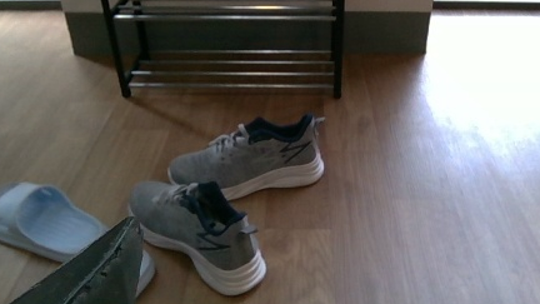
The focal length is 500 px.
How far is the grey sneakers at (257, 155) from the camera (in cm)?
82.5
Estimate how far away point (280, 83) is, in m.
1.192
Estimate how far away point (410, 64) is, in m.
1.295
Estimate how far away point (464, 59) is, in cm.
132.2
